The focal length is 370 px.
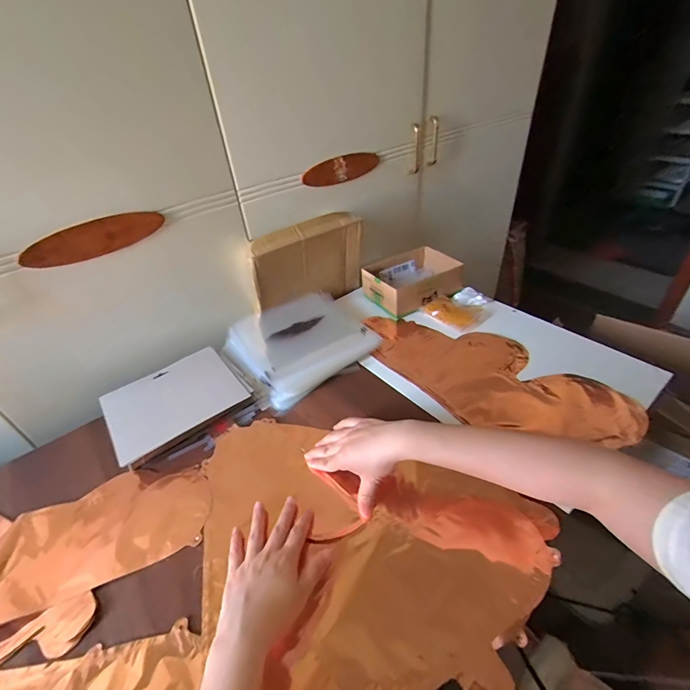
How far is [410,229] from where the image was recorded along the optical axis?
1.04 m

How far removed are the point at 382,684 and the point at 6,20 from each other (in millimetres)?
1127

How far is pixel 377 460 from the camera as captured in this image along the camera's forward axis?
0.44 metres

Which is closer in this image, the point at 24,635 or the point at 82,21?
the point at 24,635

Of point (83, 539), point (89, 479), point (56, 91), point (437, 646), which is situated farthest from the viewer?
point (56, 91)

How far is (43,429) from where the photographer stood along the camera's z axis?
1.951 ft

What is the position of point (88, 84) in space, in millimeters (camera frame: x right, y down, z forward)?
(-499, -508, 711)

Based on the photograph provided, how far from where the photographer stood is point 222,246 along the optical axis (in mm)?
679

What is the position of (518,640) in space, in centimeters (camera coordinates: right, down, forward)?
(16.9, 28.8, 35.6)

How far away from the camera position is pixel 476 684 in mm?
328

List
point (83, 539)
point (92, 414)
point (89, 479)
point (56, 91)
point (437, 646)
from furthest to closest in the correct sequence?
point (56, 91) → point (92, 414) → point (89, 479) → point (83, 539) → point (437, 646)

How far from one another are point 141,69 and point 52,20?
156 mm

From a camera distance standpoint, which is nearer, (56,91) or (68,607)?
(68,607)

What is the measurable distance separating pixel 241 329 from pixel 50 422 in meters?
0.34

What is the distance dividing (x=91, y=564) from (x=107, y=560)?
0.057 ft

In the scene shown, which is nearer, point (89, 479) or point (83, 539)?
point (83, 539)

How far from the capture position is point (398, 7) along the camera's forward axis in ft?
2.42

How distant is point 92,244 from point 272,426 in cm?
37.6

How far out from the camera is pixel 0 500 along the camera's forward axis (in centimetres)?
50.8

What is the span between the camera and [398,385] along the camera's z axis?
0.62 metres

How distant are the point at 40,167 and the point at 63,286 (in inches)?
16.70

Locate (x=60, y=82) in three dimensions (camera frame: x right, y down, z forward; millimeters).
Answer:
(-550, -507, 706)

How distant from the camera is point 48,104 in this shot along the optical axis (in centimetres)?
72.0
